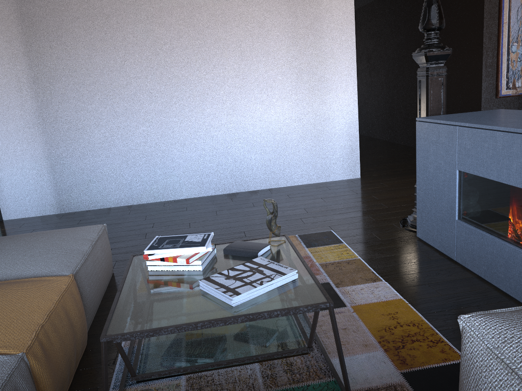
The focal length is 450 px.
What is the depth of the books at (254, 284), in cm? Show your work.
Edges: (199, 285), (297, 273)
Physical size ~ 37.5 cm
Apparent size = sqrt((297 - 199)**2 + (285 - 273)**2) = 99 px
Distance from the camera = focal length * physical size / apparent size = 450 * 37.5 / 99 = 170.5 cm
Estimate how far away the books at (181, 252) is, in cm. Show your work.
Edges: (143, 258), (212, 247)
Physical size ~ 30.5 cm
Apparent size = sqrt((212 - 143)**2 + (258 - 247)**2) = 70 px
Distance from the camera = focal length * physical size / apparent size = 450 * 30.5 / 70 = 196.1 cm
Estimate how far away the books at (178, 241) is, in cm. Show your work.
Edges: (145, 248), (210, 243)
Physical size ~ 28.4 cm
Apparent size = sqrt((210 - 145)**2 + (248 - 243)**2) = 65 px
Distance from the camera = focal length * physical size / apparent size = 450 * 28.4 / 65 = 196.6 cm
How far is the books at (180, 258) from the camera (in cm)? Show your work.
Edges: (143, 258), (213, 247)
Physical size ~ 31.2 cm
Apparent size = sqrt((213 - 143)**2 + (258 - 247)**2) = 71 px
Distance from the camera = focal length * physical size / apparent size = 450 * 31.2 / 71 = 197.7 cm
